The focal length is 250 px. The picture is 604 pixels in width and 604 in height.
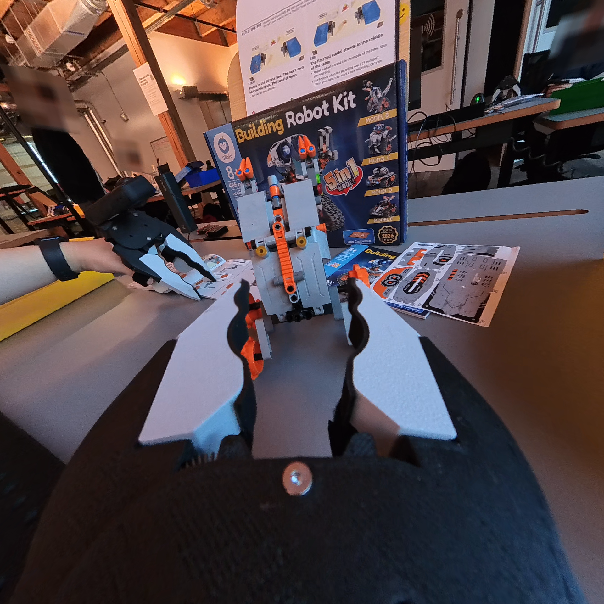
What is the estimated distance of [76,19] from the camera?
3119mm

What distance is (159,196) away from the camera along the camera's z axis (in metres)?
2.368

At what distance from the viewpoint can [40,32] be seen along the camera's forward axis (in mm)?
3398

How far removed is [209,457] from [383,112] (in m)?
0.393

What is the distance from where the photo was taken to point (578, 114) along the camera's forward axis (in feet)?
3.735

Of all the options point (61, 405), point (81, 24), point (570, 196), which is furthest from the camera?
point (81, 24)

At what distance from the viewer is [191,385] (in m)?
0.074

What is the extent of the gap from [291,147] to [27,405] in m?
0.474

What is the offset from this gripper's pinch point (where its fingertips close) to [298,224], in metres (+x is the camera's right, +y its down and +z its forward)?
(-0.002, -0.048, 0.047)

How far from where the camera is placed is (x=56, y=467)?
7.95 inches

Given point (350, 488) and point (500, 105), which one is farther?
point (500, 105)

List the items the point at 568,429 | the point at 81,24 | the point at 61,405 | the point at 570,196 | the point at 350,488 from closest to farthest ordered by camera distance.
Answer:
the point at 350,488 < the point at 568,429 < the point at 61,405 < the point at 570,196 < the point at 81,24

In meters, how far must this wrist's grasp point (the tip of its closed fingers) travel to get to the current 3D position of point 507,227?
0.387

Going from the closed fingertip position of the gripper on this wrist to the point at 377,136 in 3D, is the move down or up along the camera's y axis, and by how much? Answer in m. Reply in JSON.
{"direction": "up", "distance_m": 0.204}

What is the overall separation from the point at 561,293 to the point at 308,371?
25.4 centimetres

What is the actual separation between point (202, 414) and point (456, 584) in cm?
5.8

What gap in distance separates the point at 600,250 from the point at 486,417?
36.9cm

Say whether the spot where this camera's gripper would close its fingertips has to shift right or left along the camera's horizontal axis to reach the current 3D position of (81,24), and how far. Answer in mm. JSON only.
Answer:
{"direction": "left", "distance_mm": 2801}

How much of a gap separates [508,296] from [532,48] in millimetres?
3994

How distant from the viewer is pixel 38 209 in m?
4.505

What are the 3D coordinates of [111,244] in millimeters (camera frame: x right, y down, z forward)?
(-288, -87, 384)

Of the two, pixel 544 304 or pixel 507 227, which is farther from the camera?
pixel 507 227

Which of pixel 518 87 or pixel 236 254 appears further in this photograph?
pixel 518 87

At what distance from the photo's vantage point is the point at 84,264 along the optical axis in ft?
1.253

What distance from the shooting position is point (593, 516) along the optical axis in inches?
4.81

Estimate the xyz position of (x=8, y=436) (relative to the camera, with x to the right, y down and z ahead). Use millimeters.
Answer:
(-274, 126, 237)

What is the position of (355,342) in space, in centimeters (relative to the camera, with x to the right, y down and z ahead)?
(2.3, 1.7, 10.7)
